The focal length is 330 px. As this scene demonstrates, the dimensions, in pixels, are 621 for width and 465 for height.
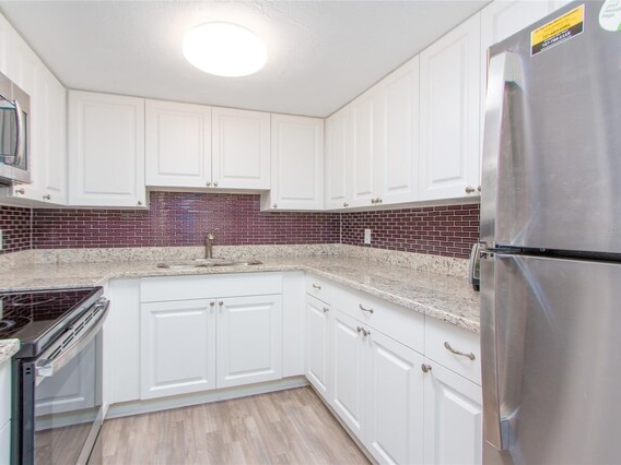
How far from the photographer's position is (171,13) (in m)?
1.37

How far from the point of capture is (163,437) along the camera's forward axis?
179cm

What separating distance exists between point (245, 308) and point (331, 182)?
3.92 ft

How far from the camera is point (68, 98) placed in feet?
6.80

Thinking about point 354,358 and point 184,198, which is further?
point 184,198

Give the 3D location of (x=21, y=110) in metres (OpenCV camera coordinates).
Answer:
(-1.08, -0.45, 1.16)

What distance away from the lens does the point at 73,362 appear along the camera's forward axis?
3.65ft

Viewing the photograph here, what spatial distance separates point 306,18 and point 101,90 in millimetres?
1544

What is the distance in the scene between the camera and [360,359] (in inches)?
65.8

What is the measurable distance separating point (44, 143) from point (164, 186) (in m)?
0.74

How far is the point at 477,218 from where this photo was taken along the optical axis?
5.80 ft

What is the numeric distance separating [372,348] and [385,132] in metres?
1.24

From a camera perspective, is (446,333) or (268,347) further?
(268,347)

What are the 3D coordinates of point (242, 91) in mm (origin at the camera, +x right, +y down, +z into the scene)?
(-462, -951, 2174)

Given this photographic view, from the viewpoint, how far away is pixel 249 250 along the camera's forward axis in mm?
2810

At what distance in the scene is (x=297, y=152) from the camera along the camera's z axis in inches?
107

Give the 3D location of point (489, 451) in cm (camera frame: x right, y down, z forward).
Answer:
(44, 54, 83)

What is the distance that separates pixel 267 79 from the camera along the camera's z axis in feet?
6.58

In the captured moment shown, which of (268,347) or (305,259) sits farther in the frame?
(305,259)

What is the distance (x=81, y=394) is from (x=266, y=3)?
1697 mm

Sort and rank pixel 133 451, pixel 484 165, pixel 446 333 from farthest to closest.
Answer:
pixel 133 451 → pixel 446 333 → pixel 484 165

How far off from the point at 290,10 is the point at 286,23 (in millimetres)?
88

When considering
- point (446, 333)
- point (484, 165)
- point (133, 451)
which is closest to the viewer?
point (484, 165)
